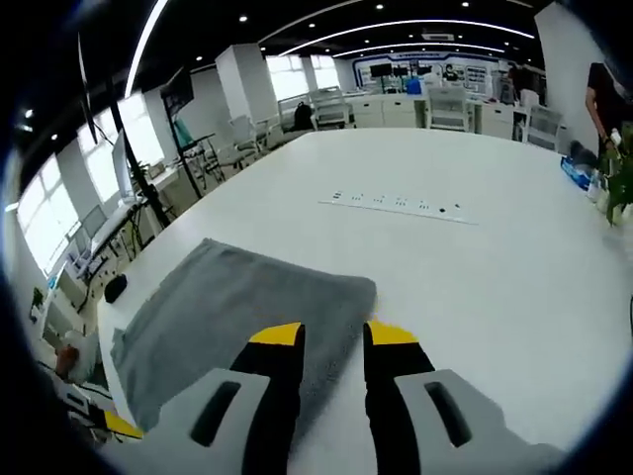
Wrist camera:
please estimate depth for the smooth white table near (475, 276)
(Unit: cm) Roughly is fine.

20 cm

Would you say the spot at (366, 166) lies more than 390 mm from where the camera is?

Yes

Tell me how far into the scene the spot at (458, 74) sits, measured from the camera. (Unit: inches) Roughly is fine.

132 in

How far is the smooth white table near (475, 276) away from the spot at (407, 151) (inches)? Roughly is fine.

17 in

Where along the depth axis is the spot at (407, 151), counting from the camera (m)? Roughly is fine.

0.54 m

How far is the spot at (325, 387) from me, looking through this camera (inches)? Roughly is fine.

6 in

